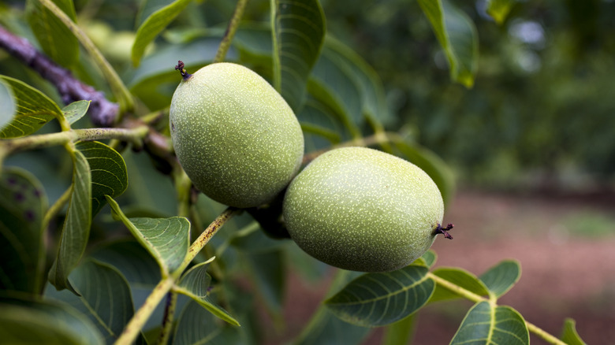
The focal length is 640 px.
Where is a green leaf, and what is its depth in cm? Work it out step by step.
Position in the image: (74, 224)
Edges: (60, 289), (85, 158)
Span in the image = sqrt((85 - 60)^2 + (289 - 158)^2) = 133 px
True span: about 3.8 cm
Depth = focal length * true span / span in the image = 640 * 3.8 / 133 = 18.3 cm
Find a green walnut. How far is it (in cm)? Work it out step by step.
Position in the image: (363, 210)
Edges: (285, 202), (452, 224)
Span in the image = sqrt((452 - 285)^2 + (224 - 202)^2) = 168 px
True span: about 5.2 cm
Depth = focal length * true span / span in the image = 640 * 5.2 / 168 = 19.8 cm
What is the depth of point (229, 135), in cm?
19.3
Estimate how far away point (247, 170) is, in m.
0.197
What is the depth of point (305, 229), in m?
0.198
